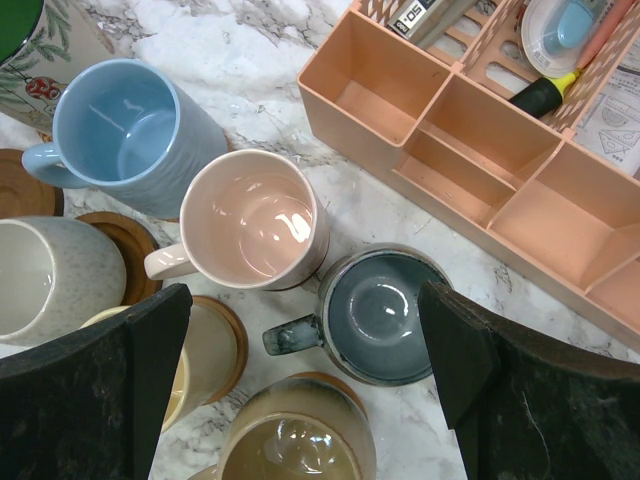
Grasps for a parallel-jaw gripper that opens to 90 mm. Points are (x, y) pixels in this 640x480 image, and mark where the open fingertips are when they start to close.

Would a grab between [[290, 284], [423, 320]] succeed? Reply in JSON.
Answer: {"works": false, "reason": "slips"}

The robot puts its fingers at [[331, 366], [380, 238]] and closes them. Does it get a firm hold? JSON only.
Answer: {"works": true}

